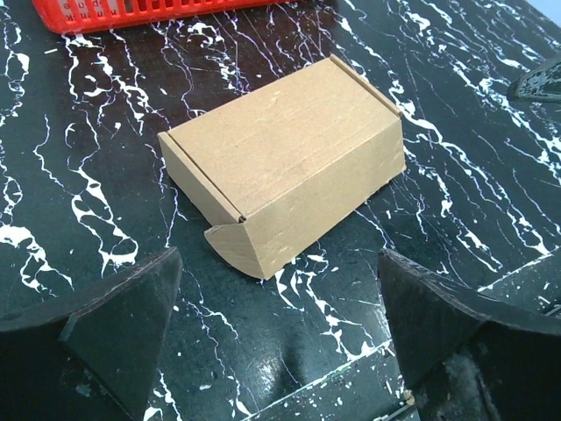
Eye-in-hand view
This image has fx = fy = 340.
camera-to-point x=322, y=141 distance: 263 millimeters
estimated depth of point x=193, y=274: 246 millimeters
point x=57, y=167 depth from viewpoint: 271 millimeters
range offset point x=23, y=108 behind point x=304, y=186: 54 millimeters
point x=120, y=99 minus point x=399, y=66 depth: -104 millimeters
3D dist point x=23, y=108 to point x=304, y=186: 258 millimeters
